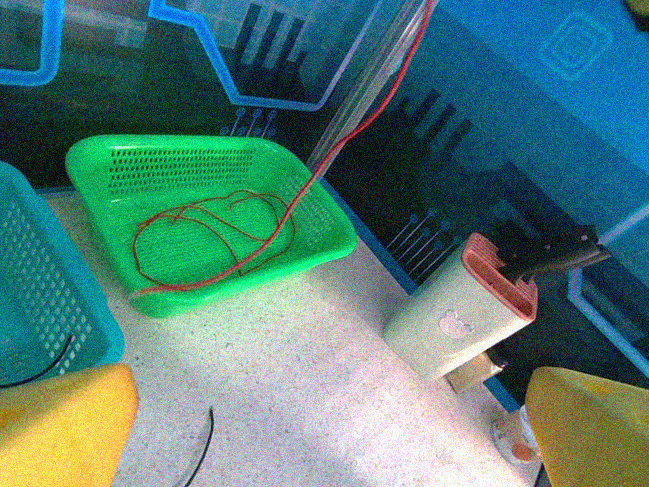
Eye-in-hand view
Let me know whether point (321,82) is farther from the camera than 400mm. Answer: Yes
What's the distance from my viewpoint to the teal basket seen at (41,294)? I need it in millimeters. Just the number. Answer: 379
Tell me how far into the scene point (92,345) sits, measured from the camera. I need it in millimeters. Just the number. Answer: 342
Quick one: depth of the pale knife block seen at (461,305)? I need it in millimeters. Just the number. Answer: 555
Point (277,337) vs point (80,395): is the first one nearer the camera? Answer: No
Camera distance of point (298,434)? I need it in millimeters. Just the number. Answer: 472
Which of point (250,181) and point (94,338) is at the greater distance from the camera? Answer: point (250,181)
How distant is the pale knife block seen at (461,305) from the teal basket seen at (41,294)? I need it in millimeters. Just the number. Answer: 502
